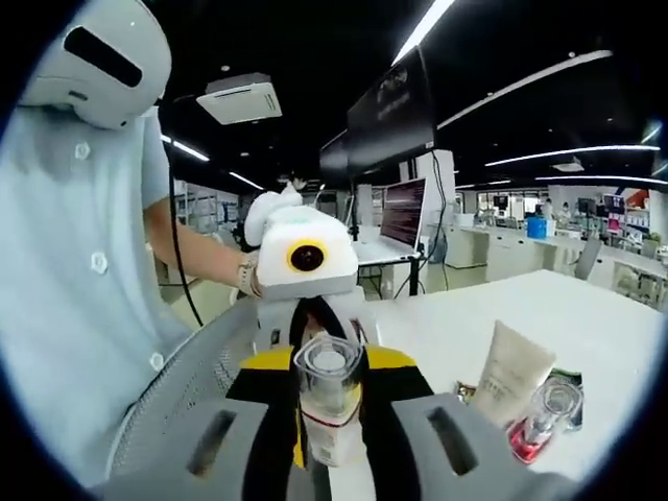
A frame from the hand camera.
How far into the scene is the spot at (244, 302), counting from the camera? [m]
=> The spot at (244, 302) sits about 0.284 m away.
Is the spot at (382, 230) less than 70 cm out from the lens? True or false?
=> false
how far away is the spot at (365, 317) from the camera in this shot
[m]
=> Somewhere near 0.162 m.
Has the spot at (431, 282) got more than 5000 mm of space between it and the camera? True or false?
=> false
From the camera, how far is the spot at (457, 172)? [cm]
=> The spot at (457, 172) sits about 460.2 cm away.
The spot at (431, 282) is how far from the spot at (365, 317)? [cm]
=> About 294.1 cm apart.
